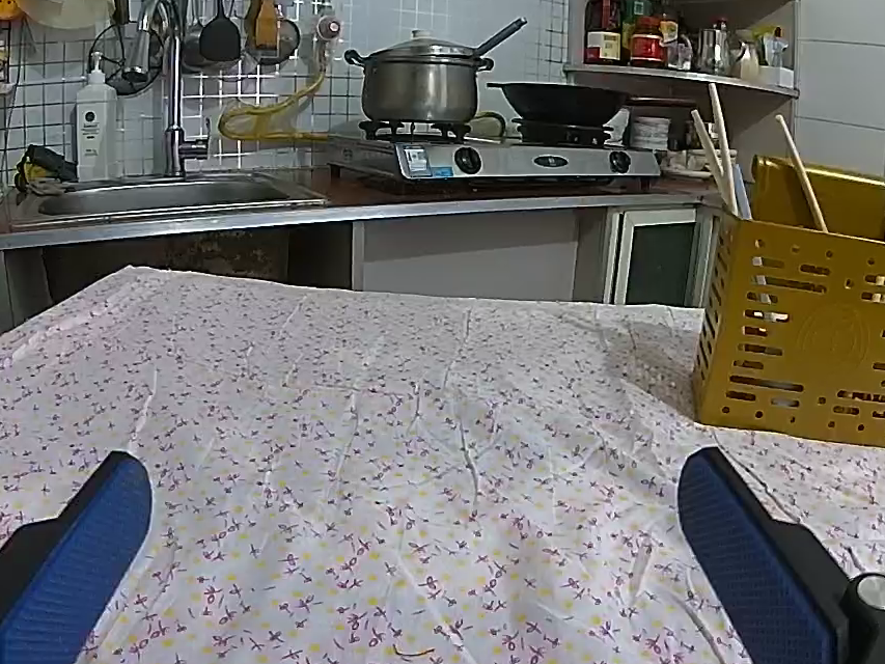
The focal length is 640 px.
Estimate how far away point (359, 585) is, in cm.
22.5
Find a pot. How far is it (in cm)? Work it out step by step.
Location: (419, 78)
Edge pixels: (435, 38), (444, 123)
Span in pixels = √((444 - 435)² + (123 - 38)²) = 85 px
Physical span ≈ 17.4 cm
Depth = focal length · physical span / span in pixels = 640 · 17.4 / 85 = 131.0 cm
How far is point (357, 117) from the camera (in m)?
1.60
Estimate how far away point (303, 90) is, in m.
1.49
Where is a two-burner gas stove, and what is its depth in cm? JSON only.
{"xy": [396, 153], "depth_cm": 113.3}
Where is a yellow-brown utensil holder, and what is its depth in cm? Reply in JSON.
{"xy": [817, 340], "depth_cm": 32.8}
